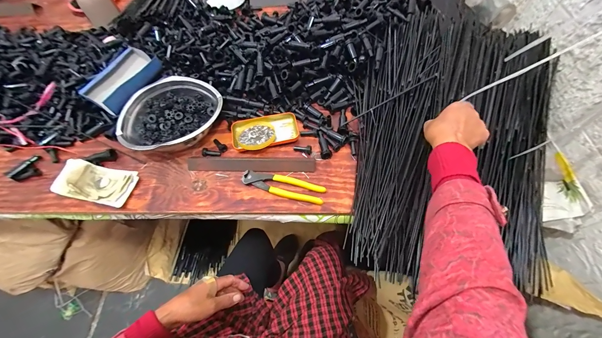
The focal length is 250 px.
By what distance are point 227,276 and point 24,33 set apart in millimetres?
958

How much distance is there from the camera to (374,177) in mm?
495

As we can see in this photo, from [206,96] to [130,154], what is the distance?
0.22 m

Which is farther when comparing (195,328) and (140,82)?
(140,82)

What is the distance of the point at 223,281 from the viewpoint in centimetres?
49.9

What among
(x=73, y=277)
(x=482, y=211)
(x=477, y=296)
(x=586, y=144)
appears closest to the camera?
(x=477, y=296)

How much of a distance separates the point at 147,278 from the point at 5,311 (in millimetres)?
584

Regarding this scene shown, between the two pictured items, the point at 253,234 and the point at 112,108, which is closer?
the point at 112,108

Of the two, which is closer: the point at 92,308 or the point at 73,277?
the point at 73,277

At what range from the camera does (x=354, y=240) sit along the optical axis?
458 mm

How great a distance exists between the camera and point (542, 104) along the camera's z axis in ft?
1.70

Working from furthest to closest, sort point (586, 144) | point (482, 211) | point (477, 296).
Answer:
point (586, 144) > point (482, 211) > point (477, 296)

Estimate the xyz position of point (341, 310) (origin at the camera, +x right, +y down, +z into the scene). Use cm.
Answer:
(8.9, 31.5, 56.1)

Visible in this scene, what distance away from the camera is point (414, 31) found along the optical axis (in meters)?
0.61

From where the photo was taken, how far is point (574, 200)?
1.603ft

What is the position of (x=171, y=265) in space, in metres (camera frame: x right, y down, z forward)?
(-0.614, 0.456, 1.195)

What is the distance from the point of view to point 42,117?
1.994 feet

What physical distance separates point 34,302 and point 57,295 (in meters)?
0.08

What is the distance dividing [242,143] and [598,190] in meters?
0.68

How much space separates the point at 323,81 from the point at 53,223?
35.77 inches

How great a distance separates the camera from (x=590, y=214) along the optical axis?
1.541 ft

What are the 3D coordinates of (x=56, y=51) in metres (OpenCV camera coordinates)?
(-0.682, -0.328, 0.706)

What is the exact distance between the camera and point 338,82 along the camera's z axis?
0.61 metres
